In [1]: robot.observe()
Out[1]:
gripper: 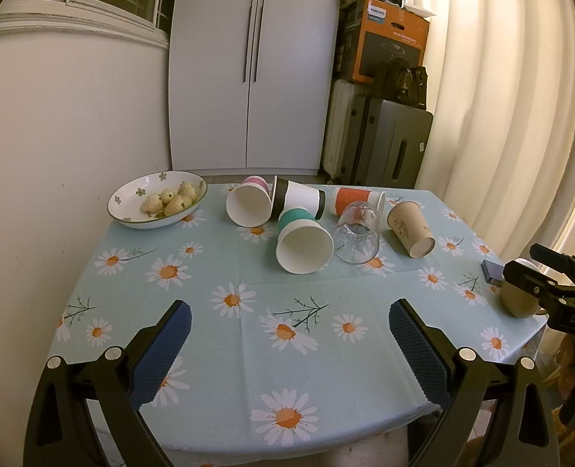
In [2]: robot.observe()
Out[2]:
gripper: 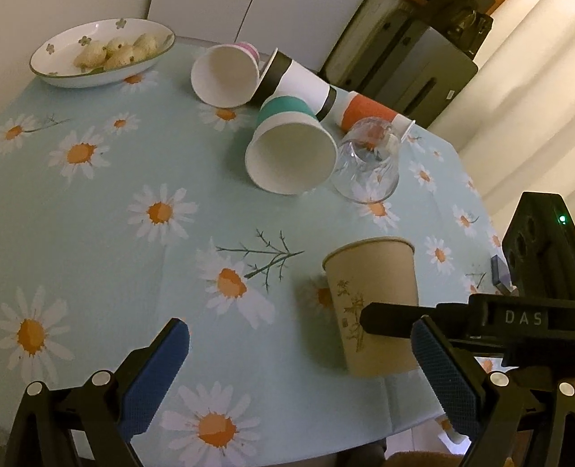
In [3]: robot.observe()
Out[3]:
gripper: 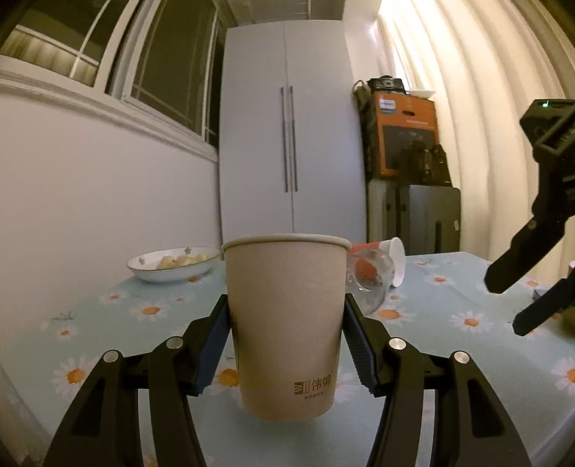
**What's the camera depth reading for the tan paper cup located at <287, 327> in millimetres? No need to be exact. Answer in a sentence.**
The tan paper cup located at <287, 327> sits 86 mm from the camera.

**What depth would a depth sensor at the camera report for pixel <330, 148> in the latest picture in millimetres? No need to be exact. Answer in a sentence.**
Pixel <330, 148> in the latest picture is at a depth of 1489 mm.

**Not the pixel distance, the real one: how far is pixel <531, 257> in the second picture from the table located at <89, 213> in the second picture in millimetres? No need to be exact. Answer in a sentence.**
The distance separating pixel <531, 257> in the second picture and the table located at <89, 213> in the second picture is roughly 315 mm.

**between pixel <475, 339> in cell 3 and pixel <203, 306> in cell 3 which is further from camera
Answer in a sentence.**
Of the two, pixel <475, 339> in cell 3 and pixel <203, 306> in cell 3, the farther is pixel <203, 306> in cell 3.

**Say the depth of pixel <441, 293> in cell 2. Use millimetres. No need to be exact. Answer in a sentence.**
The camera is separated from pixel <441, 293> in cell 2 by 272 mm.

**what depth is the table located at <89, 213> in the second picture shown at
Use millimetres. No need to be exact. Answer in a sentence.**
The table located at <89, 213> in the second picture shown has a depth from the camera of 171 mm.

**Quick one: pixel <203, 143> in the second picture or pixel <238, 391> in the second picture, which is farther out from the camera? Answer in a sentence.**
Comparing how far pixel <238, 391> in the second picture and pixel <203, 143> in the second picture are from the camera, the farther is pixel <203, 143> in the second picture.

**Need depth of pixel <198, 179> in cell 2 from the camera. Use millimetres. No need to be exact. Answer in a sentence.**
The camera is separated from pixel <198, 179> in cell 2 by 225 mm.

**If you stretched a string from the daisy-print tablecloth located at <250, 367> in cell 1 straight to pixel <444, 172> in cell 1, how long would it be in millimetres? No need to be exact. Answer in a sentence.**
The Euclidean distance from the daisy-print tablecloth located at <250, 367> in cell 1 to pixel <444, 172> in cell 1 measures 1283 mm.

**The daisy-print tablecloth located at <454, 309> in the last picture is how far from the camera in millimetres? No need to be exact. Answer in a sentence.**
From where the picture was taken, the daisy-print tablecloth located at <454, 309> in the last picture is about 220 mm away.

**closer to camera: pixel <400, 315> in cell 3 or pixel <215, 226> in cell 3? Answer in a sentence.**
In the comparison between pixel <400, 315> in cell 3 and pixel <215, 226> in cell 3, the closer to the camera is pixel <400, 315> in cell 3.

